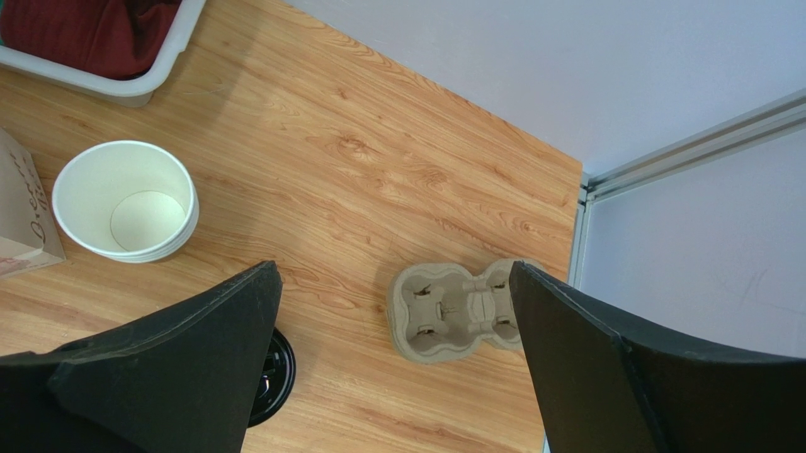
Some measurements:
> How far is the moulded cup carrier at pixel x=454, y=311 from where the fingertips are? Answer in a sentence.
The moulded cup carrier at pixel x=454, y=311 sits 0.338 metres from the gripper's fingertips.
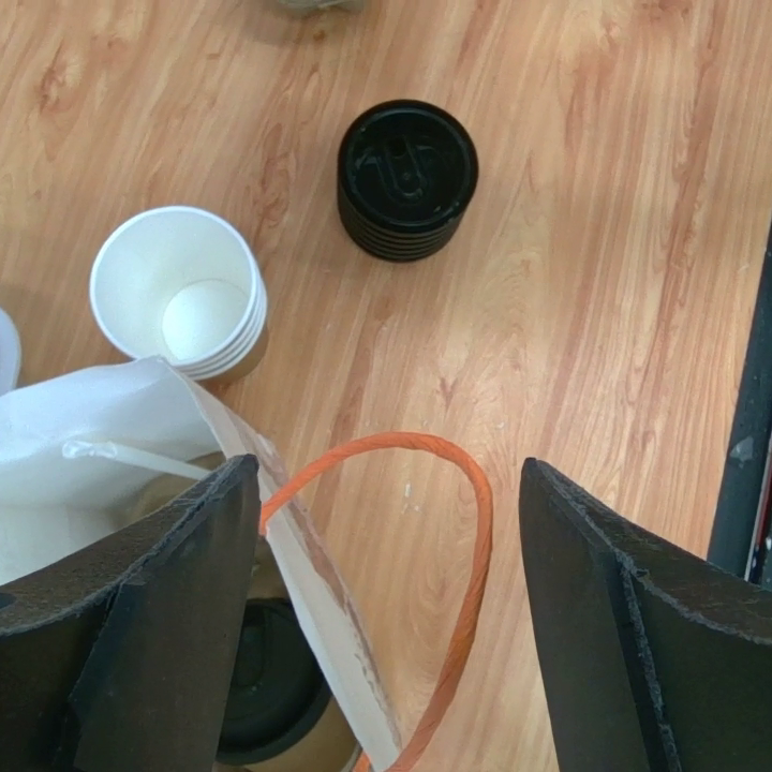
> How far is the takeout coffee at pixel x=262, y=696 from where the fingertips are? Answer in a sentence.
The takeout coffee at pixel x=262, y=696 sits 0.248 metres from the gripper's fingertips.
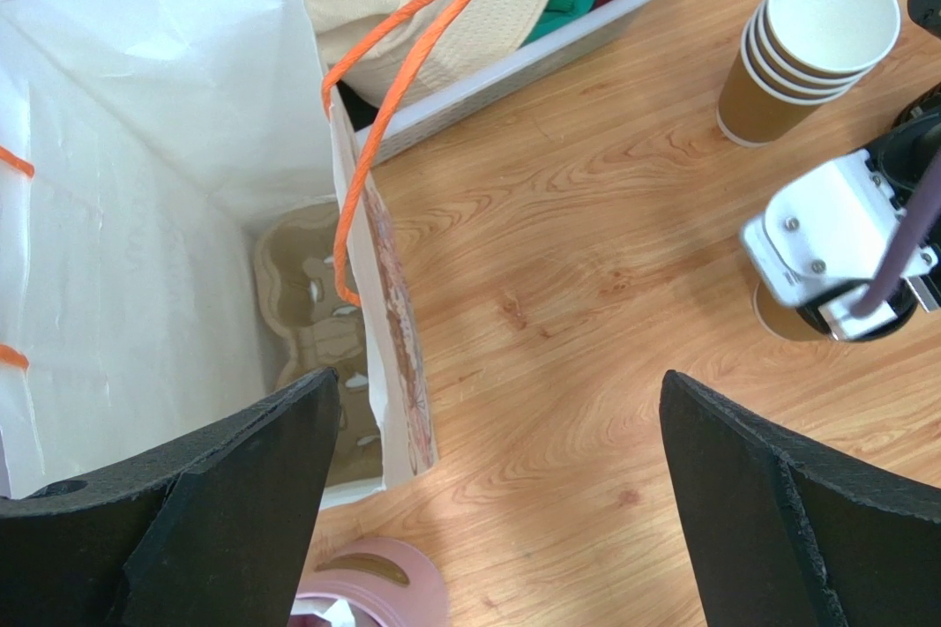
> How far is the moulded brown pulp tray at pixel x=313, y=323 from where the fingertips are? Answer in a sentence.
The moulded brown pulp tray at pixel x=313, y=323 sits 0.324 metres from the gripper's fingertips.
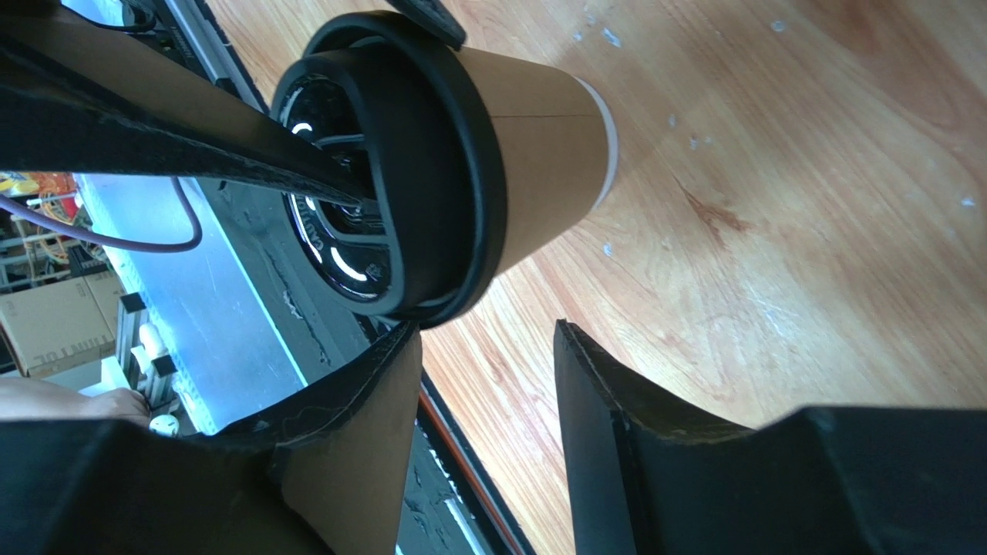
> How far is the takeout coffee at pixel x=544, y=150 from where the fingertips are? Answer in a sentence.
The takeout coffee at pixel x=544, y=150 sits 0.056 metres from the gripper's fingertips.
